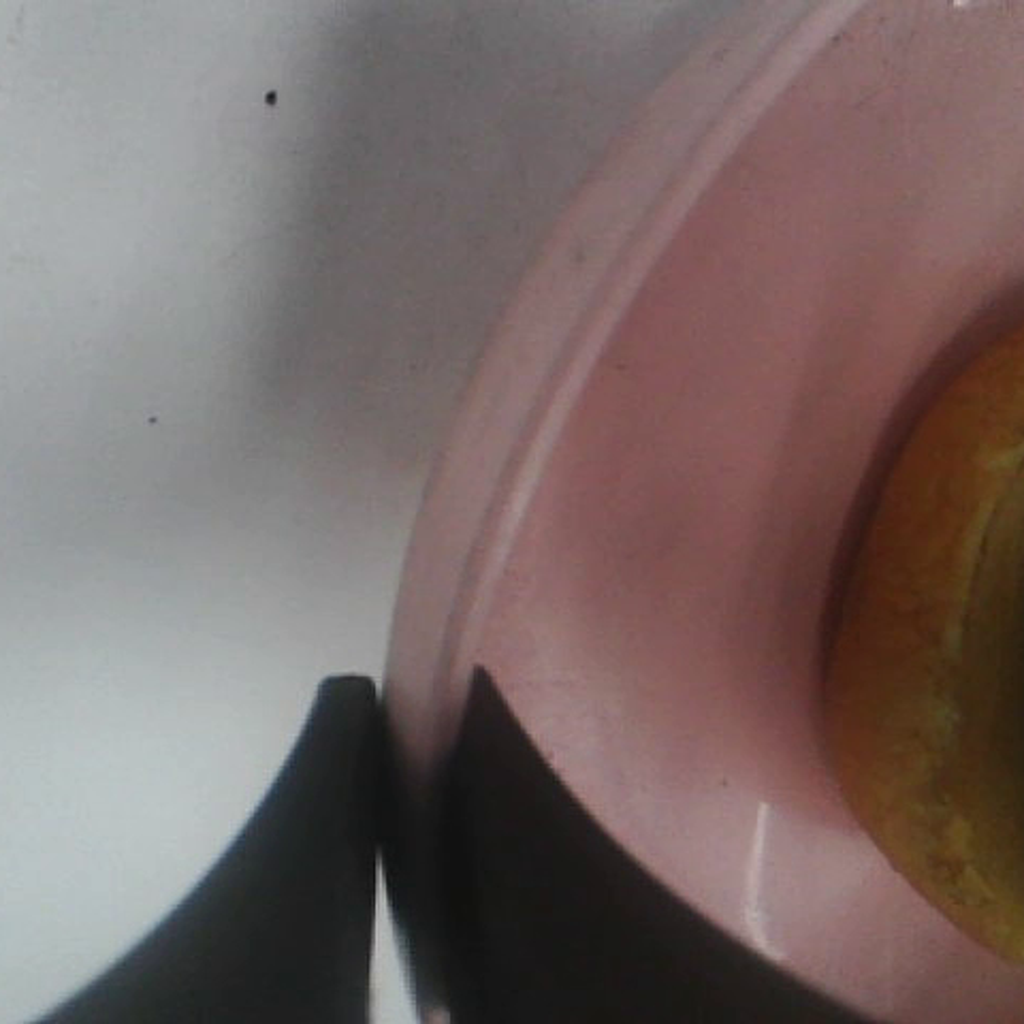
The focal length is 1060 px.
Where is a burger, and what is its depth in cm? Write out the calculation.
Location: (958, 643)
Opposite edges: (944, 391), (944, 914)
Size in pixels = 914 - 391 = 523 px
Real size ≈ 6.7 cm
Depth = focal length · real size / size in pixels = 1060 · 6.7 / 523 = 13.6 cm
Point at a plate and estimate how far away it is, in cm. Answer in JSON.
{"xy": [638, 472], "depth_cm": 12.9}
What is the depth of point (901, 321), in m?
0.135
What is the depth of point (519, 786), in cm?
9.2
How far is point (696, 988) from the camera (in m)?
0.064
